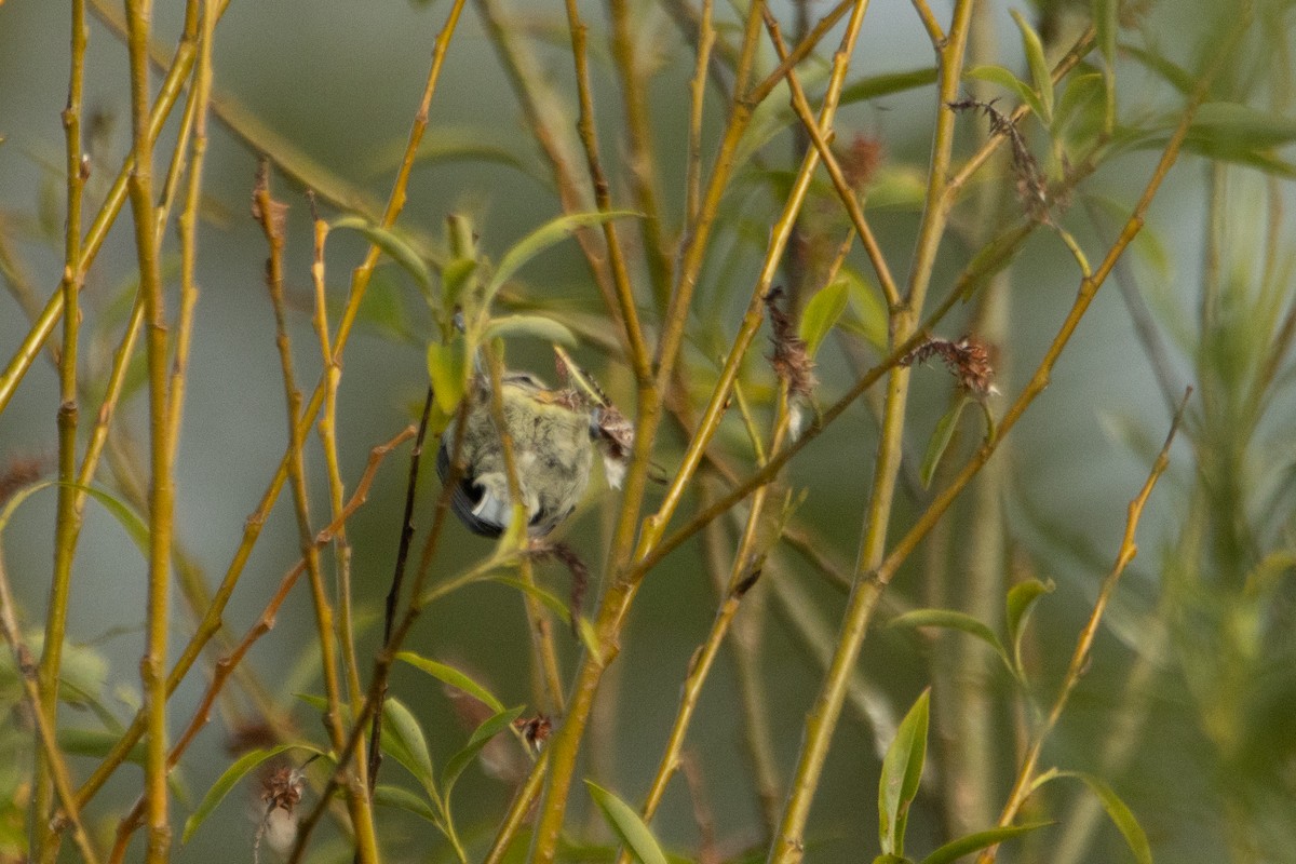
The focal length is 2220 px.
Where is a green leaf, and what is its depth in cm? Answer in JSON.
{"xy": [544, 242], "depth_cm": 68.2}
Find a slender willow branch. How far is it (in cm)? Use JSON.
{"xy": [265, 621], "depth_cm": 72.0}
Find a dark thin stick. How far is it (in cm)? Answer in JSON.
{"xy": [396, 595], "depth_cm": 67.5}
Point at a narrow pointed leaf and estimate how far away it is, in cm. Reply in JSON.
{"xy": [902, 777], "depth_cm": 73.6}
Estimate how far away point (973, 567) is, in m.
1.09
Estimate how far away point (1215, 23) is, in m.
0.52
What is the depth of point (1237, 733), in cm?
53.7
